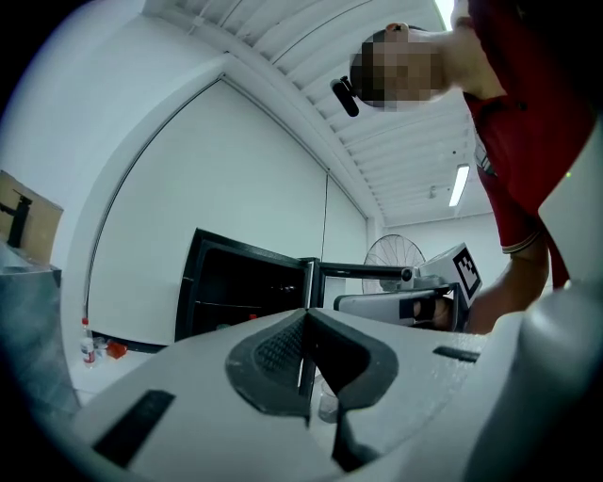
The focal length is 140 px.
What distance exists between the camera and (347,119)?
5.156 feet

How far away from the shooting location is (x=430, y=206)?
282.7 cm

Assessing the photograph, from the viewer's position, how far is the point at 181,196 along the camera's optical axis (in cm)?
68.7

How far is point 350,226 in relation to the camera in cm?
247.0

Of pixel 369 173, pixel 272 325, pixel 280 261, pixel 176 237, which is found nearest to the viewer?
pixel 272 325

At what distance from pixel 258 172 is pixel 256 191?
191 mm

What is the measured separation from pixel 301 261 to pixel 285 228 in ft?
2.721

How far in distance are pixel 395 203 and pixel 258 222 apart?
3385 mm

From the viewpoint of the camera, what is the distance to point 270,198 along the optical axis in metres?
1.218

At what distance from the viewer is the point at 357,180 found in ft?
7.928

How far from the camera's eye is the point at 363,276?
453mm

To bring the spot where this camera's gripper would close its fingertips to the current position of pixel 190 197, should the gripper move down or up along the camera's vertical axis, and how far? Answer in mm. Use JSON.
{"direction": "up", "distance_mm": 319}

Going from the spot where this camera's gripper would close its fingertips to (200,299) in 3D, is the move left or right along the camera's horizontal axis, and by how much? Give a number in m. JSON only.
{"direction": "left", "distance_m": 0.300}

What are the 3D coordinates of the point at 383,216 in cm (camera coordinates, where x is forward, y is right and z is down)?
(367.8, 227.8, -64.8)

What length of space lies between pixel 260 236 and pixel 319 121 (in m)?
1.709

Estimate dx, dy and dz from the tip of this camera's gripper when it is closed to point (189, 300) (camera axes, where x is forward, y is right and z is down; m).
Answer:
(0.134, -0.251, 0.078)

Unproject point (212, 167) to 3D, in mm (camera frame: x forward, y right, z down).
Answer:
(843, -641, -517)

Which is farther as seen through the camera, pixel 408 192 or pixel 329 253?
pixel 408 192

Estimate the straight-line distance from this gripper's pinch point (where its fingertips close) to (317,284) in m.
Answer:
0.372

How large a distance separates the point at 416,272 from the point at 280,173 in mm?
1424

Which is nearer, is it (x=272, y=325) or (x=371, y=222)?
(x=272, y=325)

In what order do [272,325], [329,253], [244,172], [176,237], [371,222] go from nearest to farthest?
[272,325] → [176,237] → [244,172] → [329,253] → [371,222]

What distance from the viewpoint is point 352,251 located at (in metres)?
2.421

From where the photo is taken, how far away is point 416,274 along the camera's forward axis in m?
0.168

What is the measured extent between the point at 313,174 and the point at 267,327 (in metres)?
1.959

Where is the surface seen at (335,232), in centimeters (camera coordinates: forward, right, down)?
(203.3, 47.6, -11.4)

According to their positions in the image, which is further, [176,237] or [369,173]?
[369,173]
